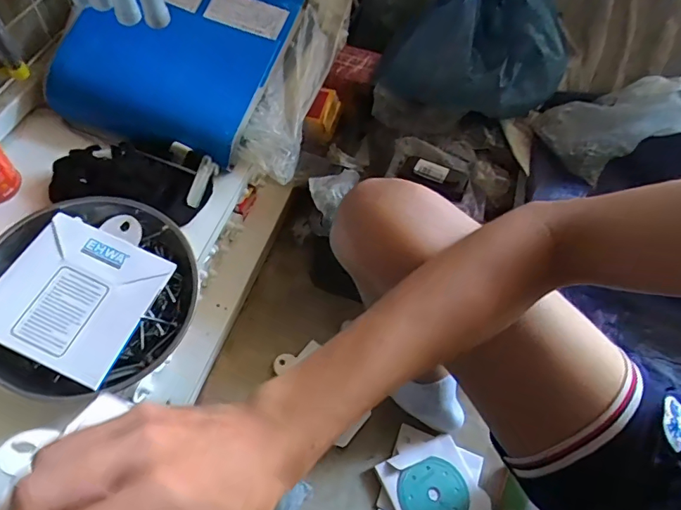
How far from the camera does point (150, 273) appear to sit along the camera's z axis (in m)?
0.426

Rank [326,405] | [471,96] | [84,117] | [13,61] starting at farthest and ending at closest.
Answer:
[471,96], [84,117], [13,61], [326,405]

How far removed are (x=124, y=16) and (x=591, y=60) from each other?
826mm

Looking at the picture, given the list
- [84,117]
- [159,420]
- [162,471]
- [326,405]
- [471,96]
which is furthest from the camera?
[471,96]

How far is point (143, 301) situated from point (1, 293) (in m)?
0.123

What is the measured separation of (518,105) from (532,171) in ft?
0.387

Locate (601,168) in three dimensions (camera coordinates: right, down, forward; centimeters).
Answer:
(44.9, -15.1, 85.2)

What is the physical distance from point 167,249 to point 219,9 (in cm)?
32.8

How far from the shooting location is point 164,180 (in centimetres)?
49.5

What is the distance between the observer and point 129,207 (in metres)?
0.454

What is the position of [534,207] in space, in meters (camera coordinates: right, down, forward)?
(0.142, -0.035, 0.359)

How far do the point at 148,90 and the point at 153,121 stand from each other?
0.132ft

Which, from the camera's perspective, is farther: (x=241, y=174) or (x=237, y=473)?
(x=241, y=174)

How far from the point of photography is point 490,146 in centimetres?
86.3

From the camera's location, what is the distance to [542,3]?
79.3cm

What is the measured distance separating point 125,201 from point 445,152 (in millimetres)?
551

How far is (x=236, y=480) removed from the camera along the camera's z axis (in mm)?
219

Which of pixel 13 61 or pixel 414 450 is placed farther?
pixel 414 450

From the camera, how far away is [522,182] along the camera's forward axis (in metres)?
0.849

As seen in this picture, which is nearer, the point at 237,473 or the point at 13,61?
the point at 237,473

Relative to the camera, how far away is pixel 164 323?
423 millimetres

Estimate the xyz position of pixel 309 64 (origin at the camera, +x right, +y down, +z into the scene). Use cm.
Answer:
(-4.3, -25.9, 63.2)

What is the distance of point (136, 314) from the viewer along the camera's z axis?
40.9cm
